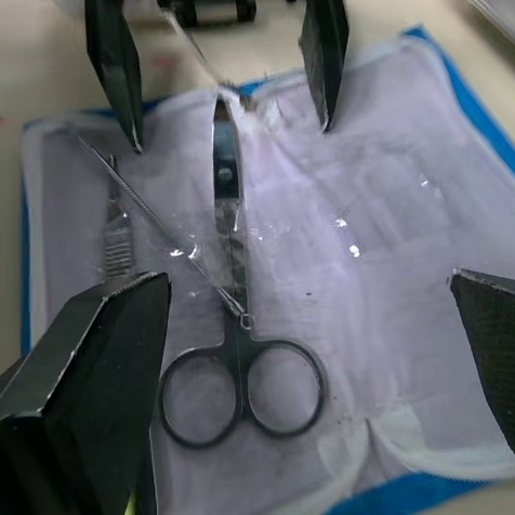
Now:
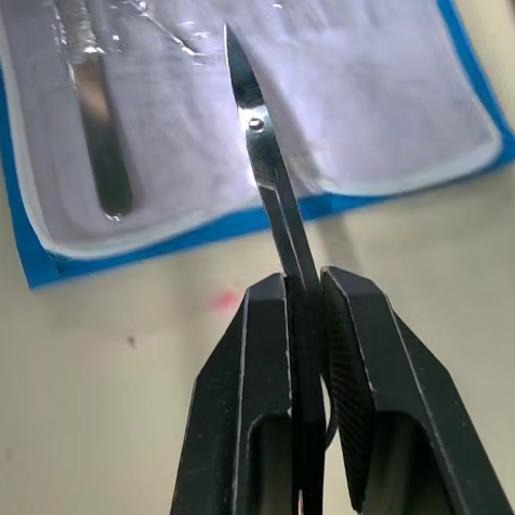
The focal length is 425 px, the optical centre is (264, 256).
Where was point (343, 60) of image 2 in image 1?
[424, 241]
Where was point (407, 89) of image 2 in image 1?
[503, 259]
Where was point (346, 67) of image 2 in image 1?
[430, 248]
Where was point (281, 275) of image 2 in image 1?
on the gripper
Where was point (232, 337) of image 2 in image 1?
on the gripper
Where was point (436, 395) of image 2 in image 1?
on the gripper
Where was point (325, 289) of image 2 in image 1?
on the gripper
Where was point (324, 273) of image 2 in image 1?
on the gripper
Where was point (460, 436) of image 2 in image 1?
on the gripper
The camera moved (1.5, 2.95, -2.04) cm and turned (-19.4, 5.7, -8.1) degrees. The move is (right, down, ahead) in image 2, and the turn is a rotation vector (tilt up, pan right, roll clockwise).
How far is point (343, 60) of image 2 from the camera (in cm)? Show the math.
Match in image 1: (424, 241)
Lens distortion: small
Corrected for the turn = (424, 241) rotated by (19.4, -5.7, 8.1) degrees = (396, 114)
Parallax in y = 114 − 60 = 54 px
Pixels from centre = 114 − 256 = -142 px
Depth = (focal length × move down − pixels from centre × move ahead) / parallax = (425 × 2.95 − (-142) × (-2.04)) / 54 = (1253.75 − 289.68) / 54 = 964.07 / 54 = 17.9 cm
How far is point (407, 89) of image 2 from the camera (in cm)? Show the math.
Match in image 1: (503, 259)
Lens distortion: small
Corrected for the turn = (503, 259) rotated by (19.4, -5.7, 8.1) degrees = (466, 145)
Parallax in x = 466 − 407 = 59 px
Pixels from centre = 466 − 264 = 202 px
Depth = (focal length × move right − pixels from centre × move ahead) / parallax = (425 × 1.5 − 202 × (-2.04)) / 59 = (637.5 − (-412.08)) / 59 = 1049.58 / 59 = 17.8 cm
